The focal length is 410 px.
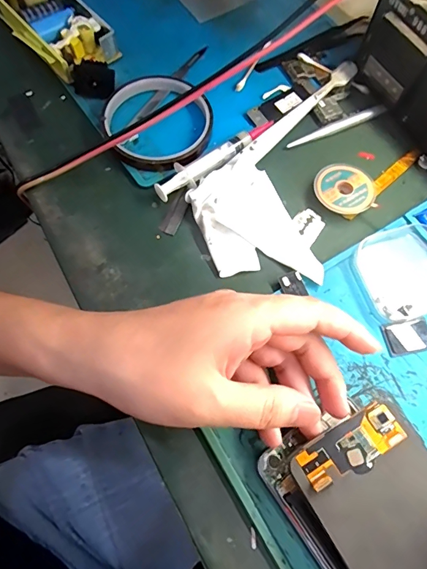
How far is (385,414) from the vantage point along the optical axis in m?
0.22

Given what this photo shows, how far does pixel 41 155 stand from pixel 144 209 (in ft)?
0.31

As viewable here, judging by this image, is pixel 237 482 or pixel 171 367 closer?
pixel 171 367

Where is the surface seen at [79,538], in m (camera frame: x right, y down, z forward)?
(-0.128, 0.244, 0.399)

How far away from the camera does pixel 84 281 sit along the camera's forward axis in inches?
11.00

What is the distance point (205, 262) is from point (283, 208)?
2.92 inches

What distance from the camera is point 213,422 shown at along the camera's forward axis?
19.2 centimetres

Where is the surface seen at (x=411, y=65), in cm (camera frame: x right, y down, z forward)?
(14.3, -15.8, 28.7)

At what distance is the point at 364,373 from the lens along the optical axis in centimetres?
26.0

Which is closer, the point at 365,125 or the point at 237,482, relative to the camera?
the point at 237,482

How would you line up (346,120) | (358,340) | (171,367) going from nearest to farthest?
(171,367) → (358,340) → (346,120)

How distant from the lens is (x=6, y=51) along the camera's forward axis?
354 millimetres

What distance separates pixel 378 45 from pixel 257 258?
0.19m

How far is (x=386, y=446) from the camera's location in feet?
0.72

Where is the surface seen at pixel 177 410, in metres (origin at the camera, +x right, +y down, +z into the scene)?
(-0.016, 0.057, 0.188)

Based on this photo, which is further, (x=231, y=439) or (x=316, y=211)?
(x=316, y=211)

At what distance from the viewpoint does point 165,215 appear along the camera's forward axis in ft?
0.99

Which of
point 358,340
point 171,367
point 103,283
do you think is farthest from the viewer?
point 103,283

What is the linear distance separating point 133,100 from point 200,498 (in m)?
0.30

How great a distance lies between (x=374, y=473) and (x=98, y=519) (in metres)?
0.30

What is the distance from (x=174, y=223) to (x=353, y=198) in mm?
134

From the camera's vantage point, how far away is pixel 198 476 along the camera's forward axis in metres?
0.23

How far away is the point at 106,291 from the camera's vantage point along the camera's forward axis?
0.917ft
